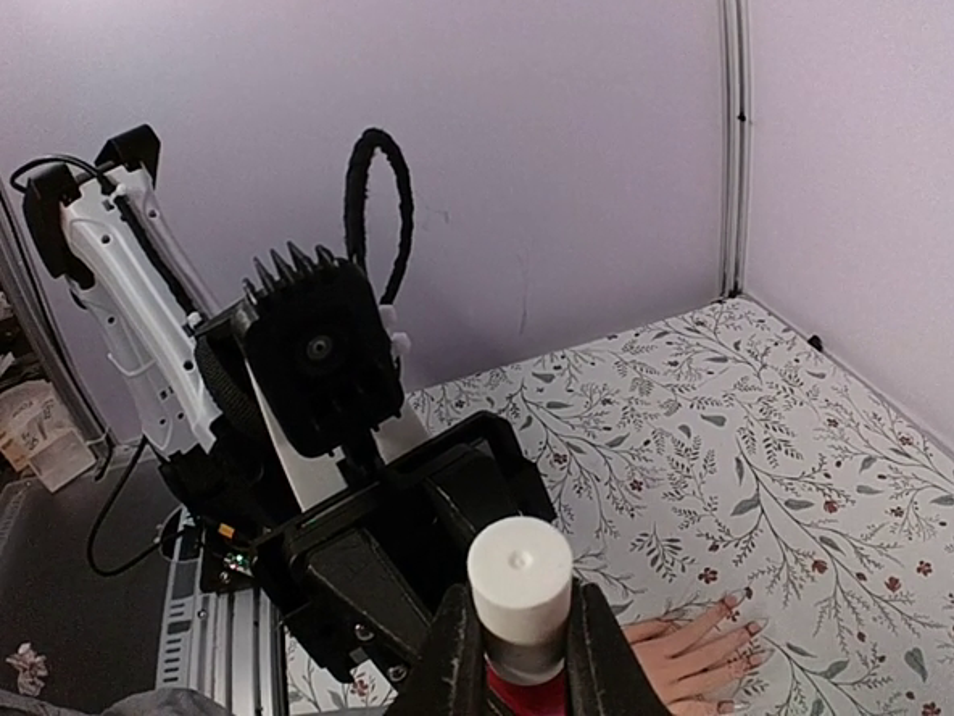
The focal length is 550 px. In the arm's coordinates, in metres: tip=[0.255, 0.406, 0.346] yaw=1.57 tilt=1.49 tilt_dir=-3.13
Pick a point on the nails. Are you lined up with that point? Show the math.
Nails: at (745, 631)
Spot straight below the gripper: (524, 607)
Gap right in the image: about 0.135 m
Gap up in the image: about 0.135 m, after correcting for the viewing angle (in raw pixels, the point is below the landing spot)
Image right, in the arm's axes = (cos(yaw), sin(yaw)) = (cos(1.57), sin(1.57)) = (0.001, 1.000)
Image up, in the arm's axes = (-sin(yaw), cos(yaw)) = (-1.000, 0.001)
Move = gap right * image right + gap up * image up = 0.135 * (0.001, 1.000) + 0.135 * (-1.000, 0.001) = (-0.135, 0.135) m
Target = tip + move = (0.255, 0.406) + (-0.135, 0.135) = (0.120, 0.541) m
Length of the move = sqrt((-0.135)^2 + 0.135^2) = 0.191 m
Lined up (within 0.02 m)? 0.191 >= 0.02, so no
